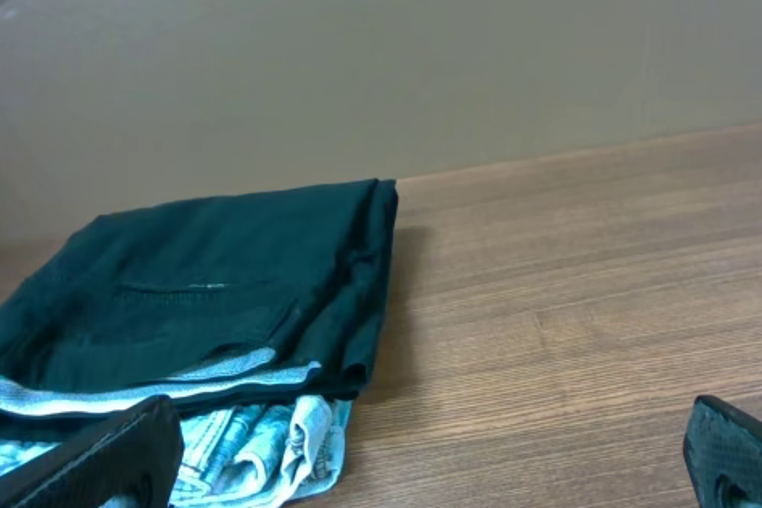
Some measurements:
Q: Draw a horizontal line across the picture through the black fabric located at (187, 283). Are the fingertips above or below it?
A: Below
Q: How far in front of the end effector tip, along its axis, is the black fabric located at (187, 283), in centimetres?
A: 24.5 centimetres
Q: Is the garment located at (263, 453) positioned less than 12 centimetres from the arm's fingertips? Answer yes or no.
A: No
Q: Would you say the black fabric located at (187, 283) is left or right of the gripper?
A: Left
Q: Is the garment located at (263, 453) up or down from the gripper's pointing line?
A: Down
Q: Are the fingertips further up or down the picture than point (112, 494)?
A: Up
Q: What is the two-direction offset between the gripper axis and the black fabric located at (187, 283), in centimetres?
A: Left by 17.7 centimetres and down by 12.0 centimetres
